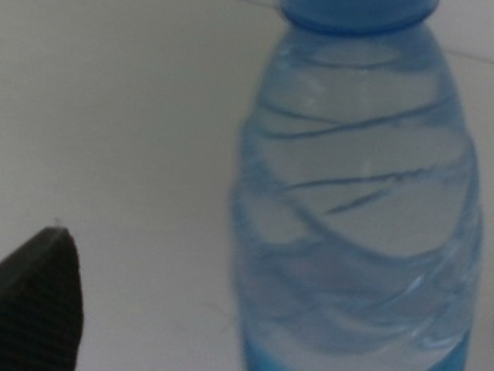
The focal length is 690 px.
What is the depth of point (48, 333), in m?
0.103
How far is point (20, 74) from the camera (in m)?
0.410
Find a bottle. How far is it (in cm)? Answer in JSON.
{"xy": [357, 216], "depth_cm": 29.6}
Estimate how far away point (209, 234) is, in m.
0.293
